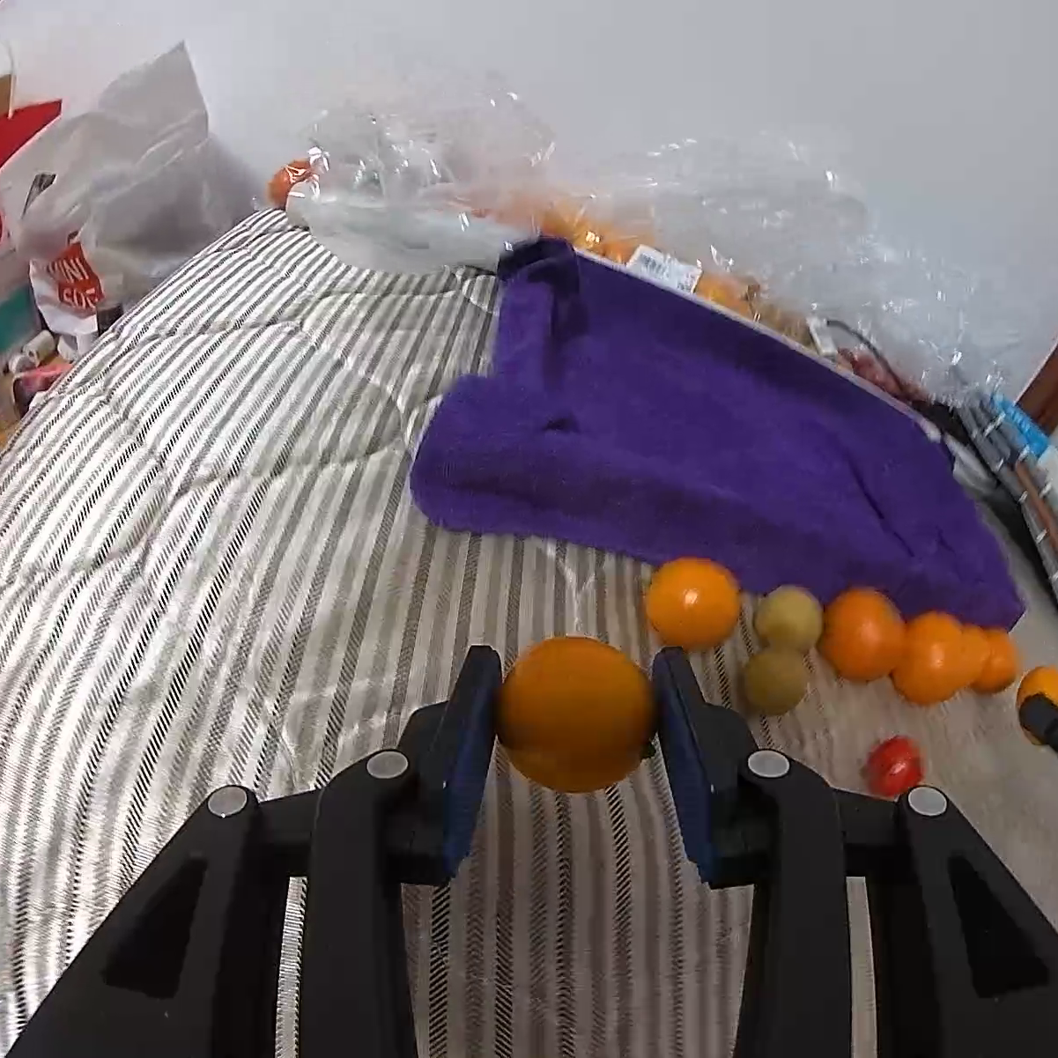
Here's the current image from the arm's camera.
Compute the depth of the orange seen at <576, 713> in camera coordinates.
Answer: 9.9 centimeters
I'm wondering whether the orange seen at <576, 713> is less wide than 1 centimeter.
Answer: Nope
